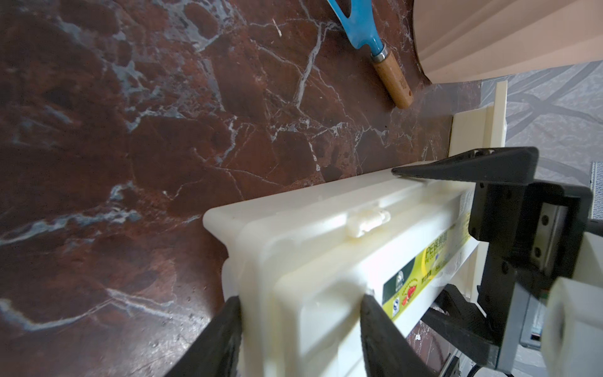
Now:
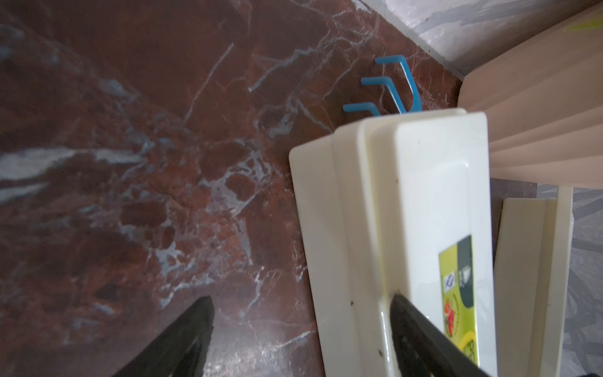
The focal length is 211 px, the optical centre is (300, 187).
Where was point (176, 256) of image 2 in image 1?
[137, 78]
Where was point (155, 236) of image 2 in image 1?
[108, 47]
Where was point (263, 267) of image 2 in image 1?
[236, 117]
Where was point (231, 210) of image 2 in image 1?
[194, 44]
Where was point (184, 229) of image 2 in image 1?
[143, 50]
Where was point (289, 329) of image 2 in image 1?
[268, 186]
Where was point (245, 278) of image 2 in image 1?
[218, 123]
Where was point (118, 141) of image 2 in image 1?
out of view
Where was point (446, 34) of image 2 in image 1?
out of view
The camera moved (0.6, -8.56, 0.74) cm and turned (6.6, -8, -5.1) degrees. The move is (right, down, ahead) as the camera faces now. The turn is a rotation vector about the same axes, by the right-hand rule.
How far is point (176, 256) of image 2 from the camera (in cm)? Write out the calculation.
Same point in image 1: (137, 78)
Lens distortion: small, but non-square pixels can throw off triangulation
Depth ~ 12.3 cm
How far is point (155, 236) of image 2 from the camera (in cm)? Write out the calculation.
Same point in image 1: (108, 47)
Lens distortion: small, but non-square pixels can throw off triangulation
Depth ~ 11.7 cm
